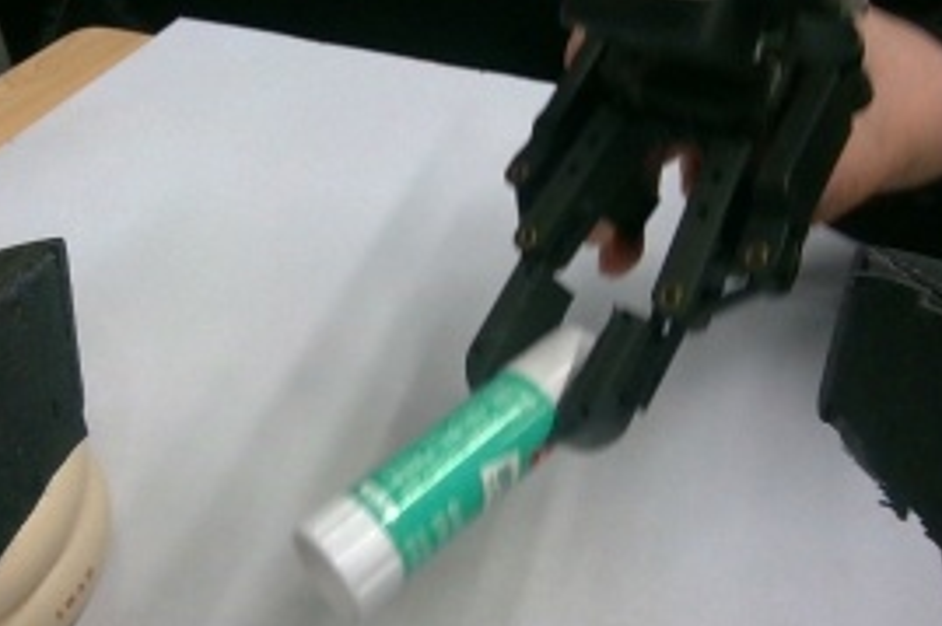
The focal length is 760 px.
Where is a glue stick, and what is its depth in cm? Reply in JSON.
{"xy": [386, 526], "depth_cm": 17.5}
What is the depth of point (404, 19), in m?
1.239
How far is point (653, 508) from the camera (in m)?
0.285
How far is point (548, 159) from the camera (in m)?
0.233
